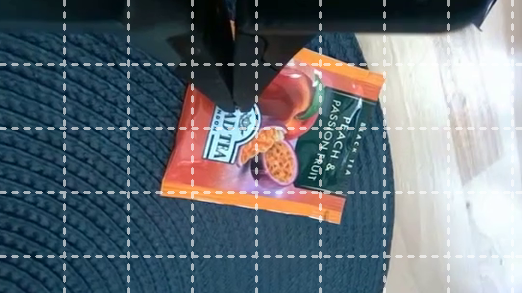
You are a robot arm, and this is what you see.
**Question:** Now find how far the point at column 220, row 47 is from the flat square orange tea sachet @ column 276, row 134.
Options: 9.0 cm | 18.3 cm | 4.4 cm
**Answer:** 4.4 cm

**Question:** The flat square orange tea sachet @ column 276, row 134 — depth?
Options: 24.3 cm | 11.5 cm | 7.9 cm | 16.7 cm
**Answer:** 11.5 cm

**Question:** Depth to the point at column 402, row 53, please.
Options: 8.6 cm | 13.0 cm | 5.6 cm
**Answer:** 13.0 cm

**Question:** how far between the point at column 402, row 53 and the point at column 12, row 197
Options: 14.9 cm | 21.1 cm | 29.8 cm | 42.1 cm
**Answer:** 14.9 cm

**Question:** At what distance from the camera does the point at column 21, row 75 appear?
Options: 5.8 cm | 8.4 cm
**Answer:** 8.4 cm

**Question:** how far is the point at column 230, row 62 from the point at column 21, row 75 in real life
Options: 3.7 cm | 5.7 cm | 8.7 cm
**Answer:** 5.7 cm

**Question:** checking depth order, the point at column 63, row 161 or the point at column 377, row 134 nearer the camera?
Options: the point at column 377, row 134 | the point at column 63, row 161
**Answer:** the point at column 63, row 161

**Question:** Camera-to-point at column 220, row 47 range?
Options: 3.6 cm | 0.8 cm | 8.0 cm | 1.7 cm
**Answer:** 8.0 cm

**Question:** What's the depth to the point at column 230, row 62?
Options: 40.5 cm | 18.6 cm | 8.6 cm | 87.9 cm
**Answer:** 8.6 cm

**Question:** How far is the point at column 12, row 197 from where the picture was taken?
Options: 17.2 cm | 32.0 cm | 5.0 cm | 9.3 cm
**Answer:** 9.3 cm

